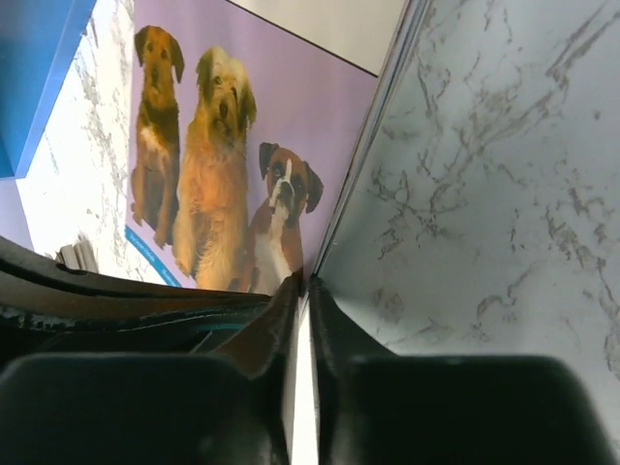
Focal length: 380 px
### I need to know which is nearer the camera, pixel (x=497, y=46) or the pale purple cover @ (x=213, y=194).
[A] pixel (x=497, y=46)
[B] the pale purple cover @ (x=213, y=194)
A

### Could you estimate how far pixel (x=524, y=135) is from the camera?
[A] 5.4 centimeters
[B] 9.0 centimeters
B

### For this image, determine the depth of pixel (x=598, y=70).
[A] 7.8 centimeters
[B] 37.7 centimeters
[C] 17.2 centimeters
A

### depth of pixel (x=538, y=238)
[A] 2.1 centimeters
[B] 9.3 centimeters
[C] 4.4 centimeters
B

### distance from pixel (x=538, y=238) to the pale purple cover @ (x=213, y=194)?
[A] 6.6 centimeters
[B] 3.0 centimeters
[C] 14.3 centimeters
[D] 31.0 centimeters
C

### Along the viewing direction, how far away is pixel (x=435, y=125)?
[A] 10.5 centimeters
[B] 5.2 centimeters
A

